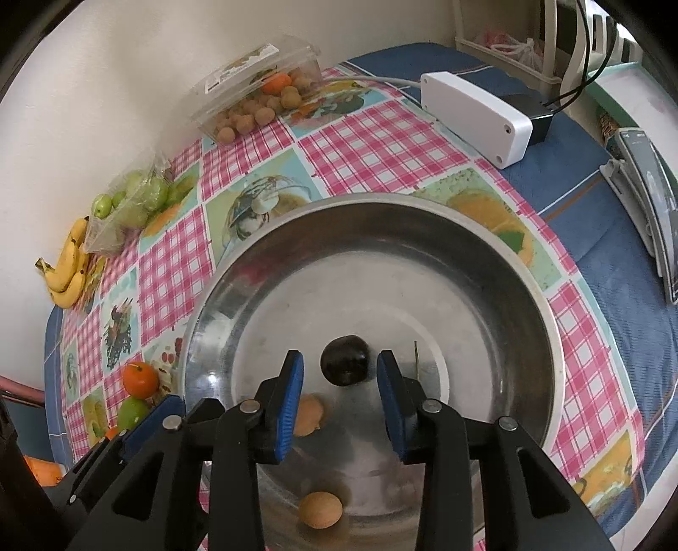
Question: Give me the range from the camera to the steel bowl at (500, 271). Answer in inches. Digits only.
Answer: 4.7

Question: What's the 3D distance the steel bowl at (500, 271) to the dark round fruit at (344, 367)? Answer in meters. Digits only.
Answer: 0.099

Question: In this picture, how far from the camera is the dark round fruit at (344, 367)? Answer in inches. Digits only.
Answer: 5.3

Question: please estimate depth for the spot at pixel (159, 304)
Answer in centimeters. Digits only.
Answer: 22.5

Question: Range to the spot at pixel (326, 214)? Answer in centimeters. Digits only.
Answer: 16.0

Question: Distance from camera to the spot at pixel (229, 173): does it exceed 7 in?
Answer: Yes

